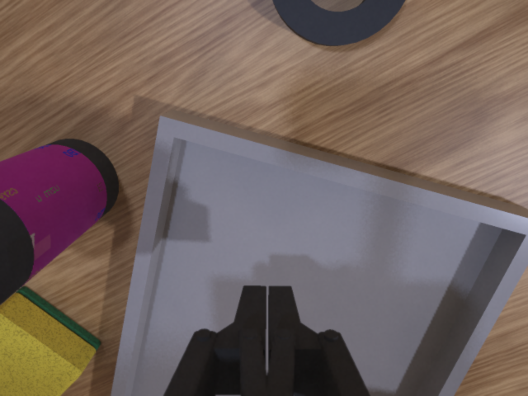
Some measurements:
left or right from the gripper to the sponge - Left
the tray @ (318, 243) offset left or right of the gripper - Right by 0.026 meters
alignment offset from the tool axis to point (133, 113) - Left by 0.066 meters, up by 0.070 meters
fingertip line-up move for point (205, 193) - Left by 0.032 meters, up by 0.030 meters
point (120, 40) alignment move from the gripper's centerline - Left by 0.068 meters, up by 0.103 meters
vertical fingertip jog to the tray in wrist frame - Up by 0.004 meters
